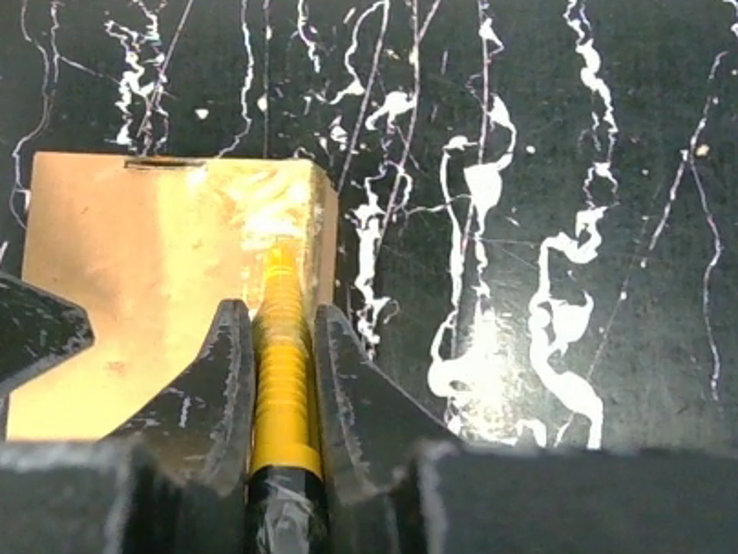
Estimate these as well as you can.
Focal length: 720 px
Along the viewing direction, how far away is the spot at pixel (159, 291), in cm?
About 23.7 cm

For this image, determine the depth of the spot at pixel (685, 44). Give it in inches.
About 11.2 in

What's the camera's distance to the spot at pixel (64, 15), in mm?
About 306 mm

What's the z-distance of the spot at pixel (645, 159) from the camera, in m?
About 0.285 m

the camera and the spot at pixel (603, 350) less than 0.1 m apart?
No

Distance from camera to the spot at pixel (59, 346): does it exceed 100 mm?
Yes

